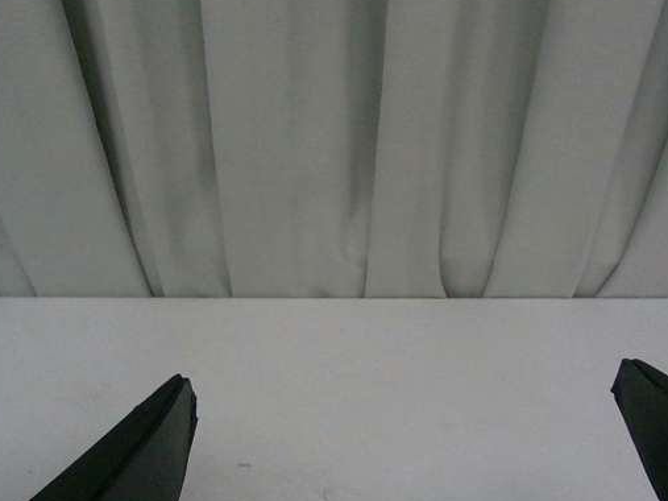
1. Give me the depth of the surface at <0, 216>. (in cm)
53 centimeters, roughly.
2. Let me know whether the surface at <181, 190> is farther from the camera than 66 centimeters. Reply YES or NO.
NO.
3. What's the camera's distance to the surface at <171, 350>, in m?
Looks like 0.52 meters.
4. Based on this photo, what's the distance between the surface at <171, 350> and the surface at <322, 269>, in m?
That's roughly 0.17 meters.
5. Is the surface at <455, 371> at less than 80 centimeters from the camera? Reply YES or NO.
YES.
